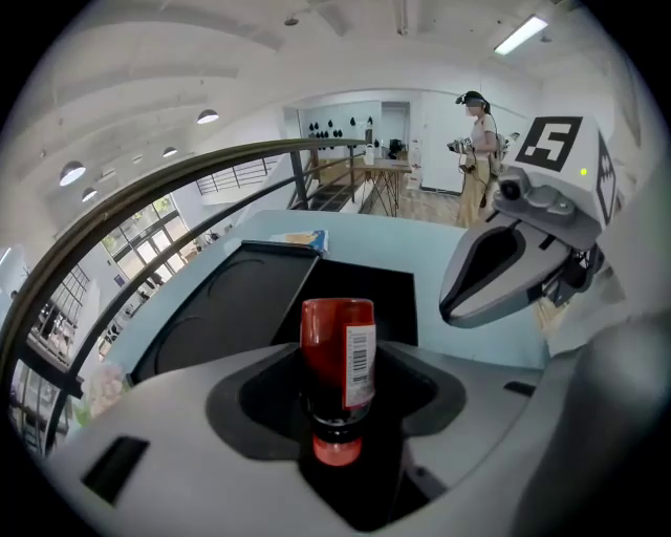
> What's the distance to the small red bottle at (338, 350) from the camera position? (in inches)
Looks like 3.1 in.
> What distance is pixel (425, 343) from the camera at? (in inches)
The camera is 6.8 in from pixel (425, 343).
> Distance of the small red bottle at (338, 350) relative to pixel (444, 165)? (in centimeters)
approx 469.3 cm
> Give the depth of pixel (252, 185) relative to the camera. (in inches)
Roughly 160.3 in.
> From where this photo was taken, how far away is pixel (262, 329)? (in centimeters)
Somewhere near 13.0 cm.
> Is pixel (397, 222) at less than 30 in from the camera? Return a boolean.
True
